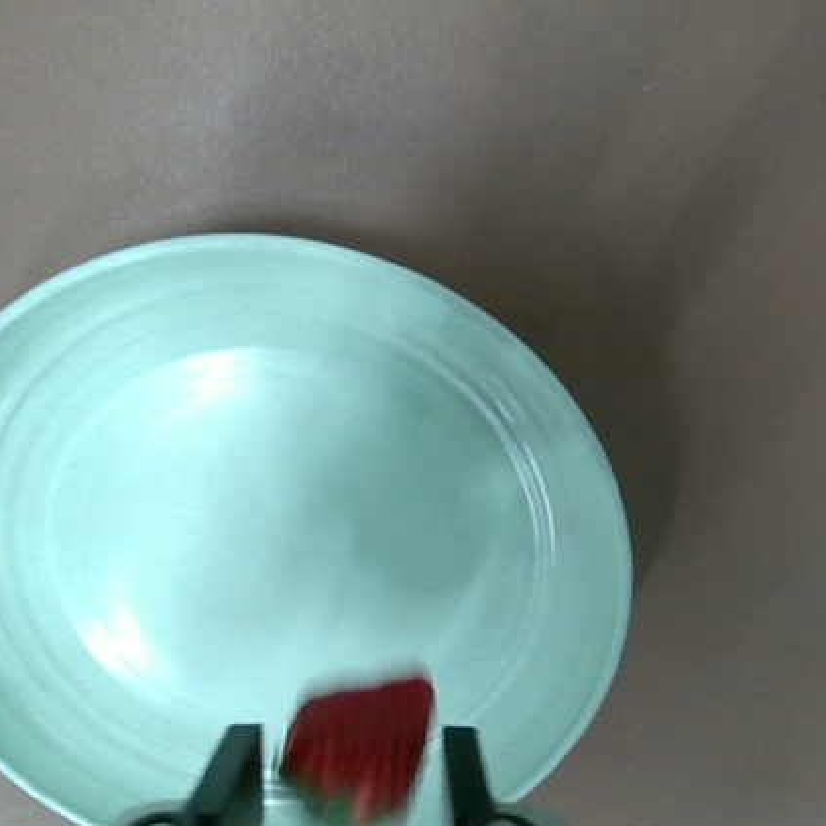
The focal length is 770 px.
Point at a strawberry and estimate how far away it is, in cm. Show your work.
Location: (354, 738)
Edges: (292, 725), (420, 757)
Span in the image = sqrt((420 - 292)^2 + (757 - 725)^2) = 132 px
True span ≈ 2.6 cm
Depth = focal length * true span / span in the image = 770 * 2.6 / 132 = 15.2 cm
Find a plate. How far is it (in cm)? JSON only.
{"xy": [231, 472], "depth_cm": 21.3}
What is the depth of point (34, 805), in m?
0.263
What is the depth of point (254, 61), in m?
0.178
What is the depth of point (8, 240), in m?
0.193
